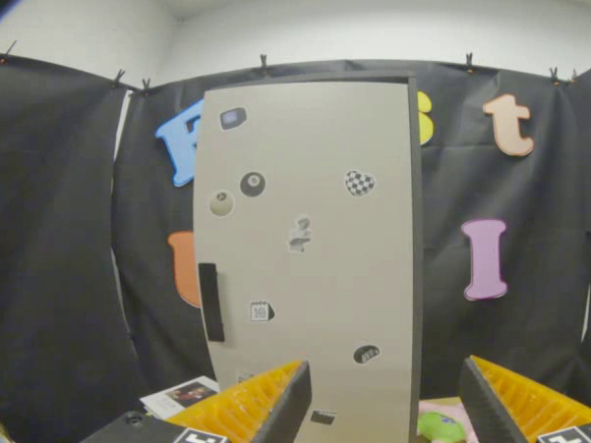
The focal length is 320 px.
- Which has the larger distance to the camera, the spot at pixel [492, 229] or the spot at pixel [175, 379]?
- The spot at pixel [175, 379] lies farther out.
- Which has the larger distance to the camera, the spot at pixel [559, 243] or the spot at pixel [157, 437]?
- The spot at pixel [559, 243] lies farther out.
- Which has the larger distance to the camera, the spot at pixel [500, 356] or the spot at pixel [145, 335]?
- The spot at pixel [145, 335] lies farther out.
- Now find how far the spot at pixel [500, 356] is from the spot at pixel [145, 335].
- Best guess: 1.458 m.
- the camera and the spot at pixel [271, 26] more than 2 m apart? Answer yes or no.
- no
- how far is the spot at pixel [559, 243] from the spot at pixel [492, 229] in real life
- Looks like 0.263 m.
